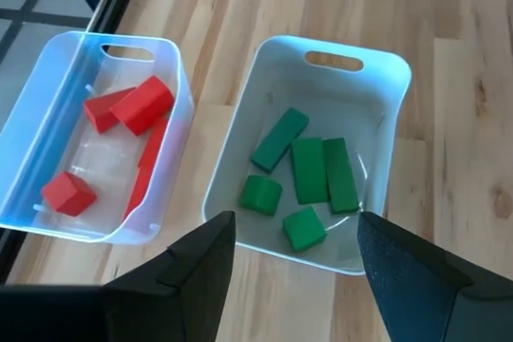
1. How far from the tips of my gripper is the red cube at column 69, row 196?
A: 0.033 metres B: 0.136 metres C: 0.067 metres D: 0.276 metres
D: 0.276 metres
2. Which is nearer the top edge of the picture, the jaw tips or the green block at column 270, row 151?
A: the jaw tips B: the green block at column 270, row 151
B: the green block at column 270, row 151
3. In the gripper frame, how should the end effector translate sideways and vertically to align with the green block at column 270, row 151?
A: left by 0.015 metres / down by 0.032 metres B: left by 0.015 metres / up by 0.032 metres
A: left by 0.015 metres / down by 0.032 metres
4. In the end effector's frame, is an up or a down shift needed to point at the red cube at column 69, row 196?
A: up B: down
B: down
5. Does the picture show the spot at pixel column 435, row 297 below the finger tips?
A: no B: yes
B: yes
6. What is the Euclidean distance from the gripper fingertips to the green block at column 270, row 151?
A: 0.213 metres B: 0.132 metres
A: 0.213 metres
